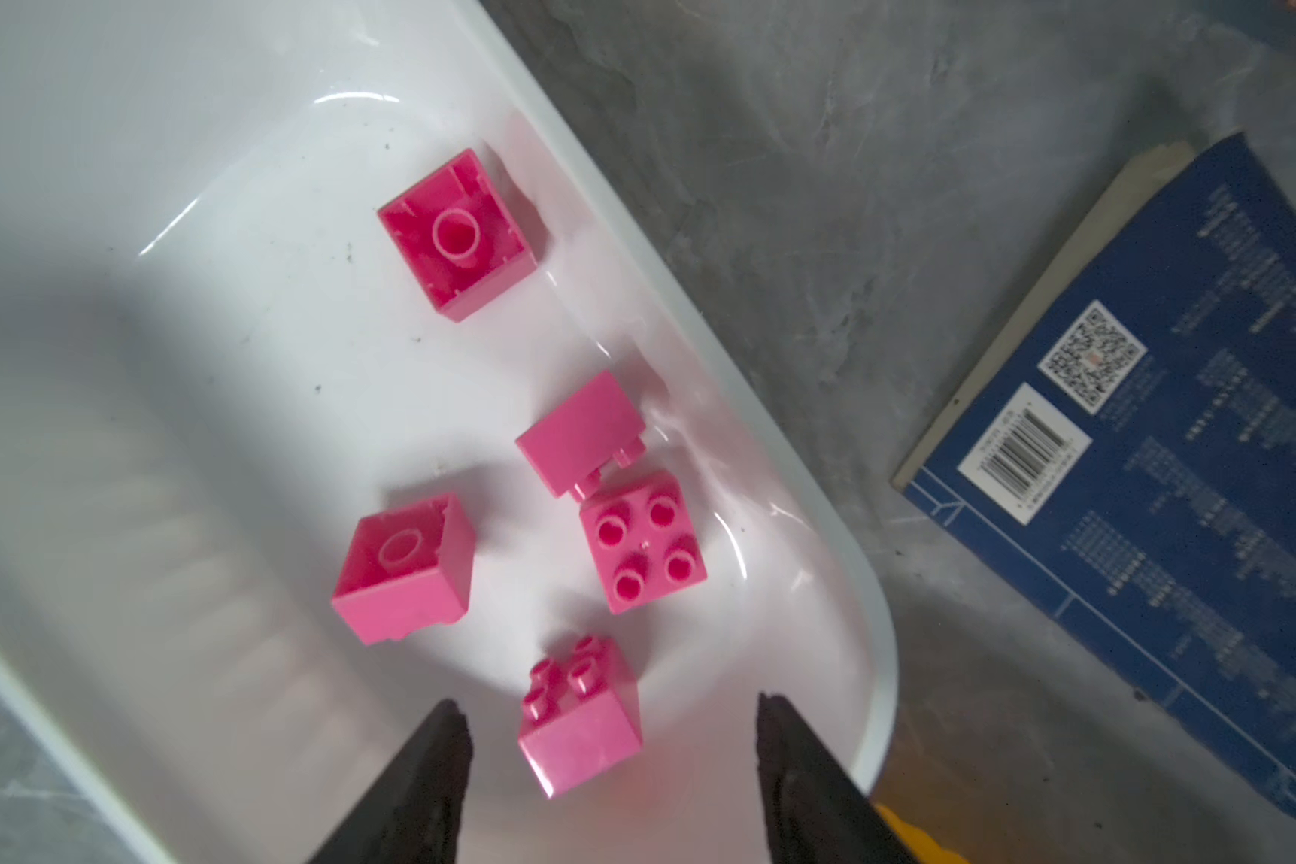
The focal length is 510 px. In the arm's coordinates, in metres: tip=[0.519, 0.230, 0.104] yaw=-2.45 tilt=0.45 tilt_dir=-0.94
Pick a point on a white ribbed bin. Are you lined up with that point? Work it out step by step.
White ribbed bin: at (164, 390)
Spot straight below the gripper: (601, 595)
Error right in the image ≈ -0.140 m
Error up in the image ≈ 0.064 m
Image right, in the arm's axes = (cos(yaw), sin(yaw)) = (cos(-2.45), sin(-2.45)) = (-0.770, -0.638)
Image up, in the arm's axes = (-sin(yaw), cos(yaw)) = (0.638, -0.770)
Move = error right · image right + error up · image up = -0.140 · (-0.770, -0.638) + 0.064 · (0.638, -0.770) = (0.149, 0.040) m
Goal = tip + move = (0.519, 0.230) + (0.149, 0.040) = (0.668, 0.270) m
Length of the move = √(0.149² + 0.040²) = 0.154 m
Lined up (within 0.02 m)? 0.154 ≥ 0.02, so no
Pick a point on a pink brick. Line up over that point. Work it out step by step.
Pink brick: at (580, 723)
Spot straight below the gripper: (601, 595)
Error right in the image ≈ -0.007 m
Error up in the image ≈ -0.029 m
Image right, in the arm's axes = (cos(yaw), sin(yaw)) = (cos(-2.45), sin(-2.45)) = (-0.770, -0.638)
Image up, in the arm's axes = (-sin(yaw), cos(yaw)) = (0.638, -0.770)
Move = error right · image right + error up · image up = -0.007 · (-0.770, -0.638) + (-0.029) · (0.638, -0.770) = (-0.013, 0.027) m
Goal = tip + move = (0.519, 0.230) + (-0.013, 0.027) = (0.506, 0.257) m
Length of the move = √((-0.013)² + 0.027²) = 0.030 m
Lined up already (within 0.02 m)? 0.030 ≥ 0.02, so no
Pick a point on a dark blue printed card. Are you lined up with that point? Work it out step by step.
Dark blue printed card: at (1141, 485)
Spot straight below the gripper: (601, 595)
Error right in the image ≈ 0.181 m
Error up in the image ≈ 0.036 m
Image right, in the arm's axes = (cos(yaw), sin(yaw)) = (cos(-2.45), sin(-2.45)) = (-0.770, -0.638)
Image up, in the arm's axes = (-sin(yaw), cos(yaw)) = (0.638, -0.770)
Move = error right · image right + error up · image up = 0.181 · (-0.770, -0.638) + 0.036 · (0.638, -0.770) = (-0.116, -0.143) m
Goal = tip + move = (0.519, 0.230) + (-0.116, -0.143) = (0.403, 0.087) m
Length of the move = √((-0.116)² + (-0.143)²) = 0.184 m
Lined up (within 0.02 m)? 0.184 ≥ 0.02, so no
